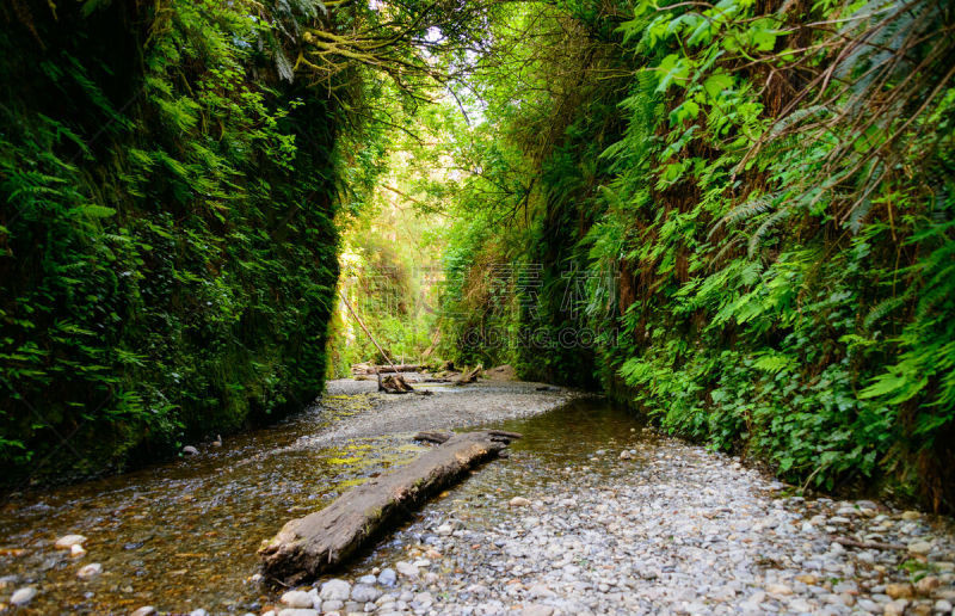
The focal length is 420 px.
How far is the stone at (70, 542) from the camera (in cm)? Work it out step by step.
Edge pixels: (55, 546), (85, 536)
True size: about 18.1 cm
Size in the image = sqrt((85 - 55)^2 + (546 - 536)^2) = 32 px
Depth = focal length * true size / size in the image = 420 * 18.1 / 32 = 237.6 cm
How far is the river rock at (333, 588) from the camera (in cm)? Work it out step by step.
Edge pixels: (319, 590), (350, 589)
True size: about 15.5 cm
Size in the image = sqrt((350 - 319)^2 + (590 - 589)^2) = 31 px
Depth = focal length * true size / size in the image = 420 * 15.5 / 31 = 210.0 cm
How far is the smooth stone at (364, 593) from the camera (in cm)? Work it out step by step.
Edge pixels: (352, 588), (380, 595)
True size: about 14.6 cm
Size in the image = sqrt((380 - 352)^2 + (595 - 588)^2) = 29 px
Depth = focal length * true size / size in the image = 420 * 14.6 / 29 = 211.4 cm
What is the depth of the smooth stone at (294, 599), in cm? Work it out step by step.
Edge pixels: (280, 600), (314, 600)
True size: about 16.3 cm
Size in the image = 314 - 280 = 34 px
Depth = focal length * true size / size in the image = 420 * 16.3 / 34 = 201.4 cm
